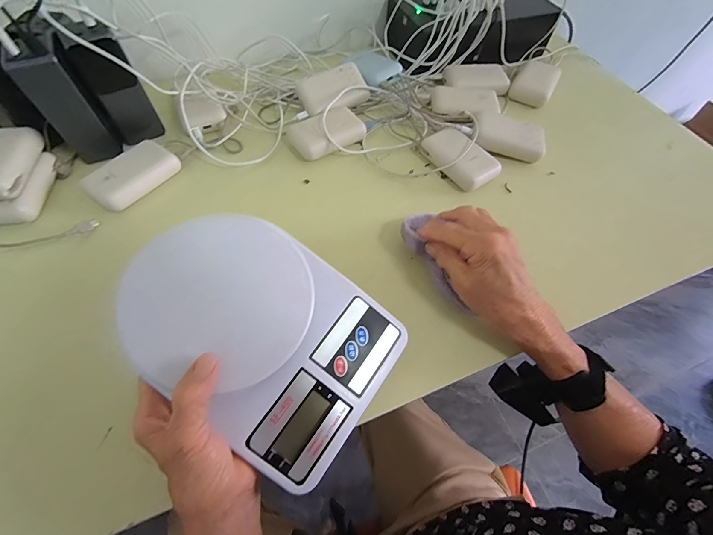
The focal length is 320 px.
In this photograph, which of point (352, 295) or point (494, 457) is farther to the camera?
point (494, 457)

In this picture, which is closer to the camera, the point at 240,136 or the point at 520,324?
the point at 520,324

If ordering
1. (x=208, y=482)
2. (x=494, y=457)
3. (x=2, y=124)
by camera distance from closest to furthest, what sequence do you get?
(x=208, y=482)
(x=2, y=124)
(x=494, y=457)

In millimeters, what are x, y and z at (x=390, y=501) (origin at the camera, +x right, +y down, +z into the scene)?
(51, 347, 481)

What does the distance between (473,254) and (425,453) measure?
382mm

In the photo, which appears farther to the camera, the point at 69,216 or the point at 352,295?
the point at 69,216

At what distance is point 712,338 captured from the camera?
114.3cm

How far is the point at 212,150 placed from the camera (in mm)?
448

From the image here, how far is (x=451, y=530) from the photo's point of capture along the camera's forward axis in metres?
0.36

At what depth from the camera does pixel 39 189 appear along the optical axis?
38.9 cm

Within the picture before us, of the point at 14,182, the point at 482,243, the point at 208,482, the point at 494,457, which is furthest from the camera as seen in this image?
the point at 494,457

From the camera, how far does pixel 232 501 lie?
0.23 m

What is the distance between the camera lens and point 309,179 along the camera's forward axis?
1.436ft

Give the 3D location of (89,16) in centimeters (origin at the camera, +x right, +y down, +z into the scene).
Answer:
(-29.7, -27.9, 36.0)

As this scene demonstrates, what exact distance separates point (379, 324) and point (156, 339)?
0.569 ft

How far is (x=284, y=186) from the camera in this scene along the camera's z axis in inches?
17.03

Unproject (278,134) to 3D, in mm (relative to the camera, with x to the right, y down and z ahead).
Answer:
(-115, -196, 477)

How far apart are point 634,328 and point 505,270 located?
1.24 metres

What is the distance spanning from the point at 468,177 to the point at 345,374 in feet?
0.98

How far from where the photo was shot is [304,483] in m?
0.25

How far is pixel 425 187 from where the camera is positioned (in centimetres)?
44.3

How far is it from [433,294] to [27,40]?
50.1cm

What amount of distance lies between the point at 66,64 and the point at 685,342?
1730 millimetres
